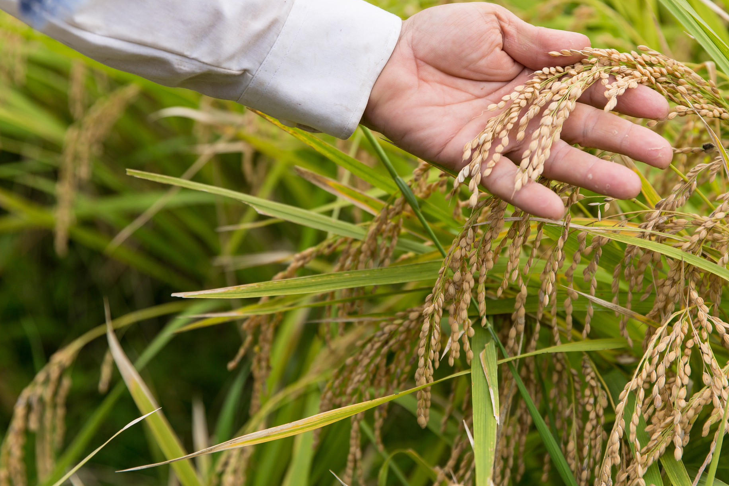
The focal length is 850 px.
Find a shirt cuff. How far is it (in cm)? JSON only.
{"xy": [324, 60], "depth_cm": 50.2}
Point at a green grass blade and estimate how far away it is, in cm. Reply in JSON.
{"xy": [278, 210], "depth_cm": 53.6}
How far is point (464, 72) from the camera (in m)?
0.53
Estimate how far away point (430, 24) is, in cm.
52.6
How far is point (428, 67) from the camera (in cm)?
53.1
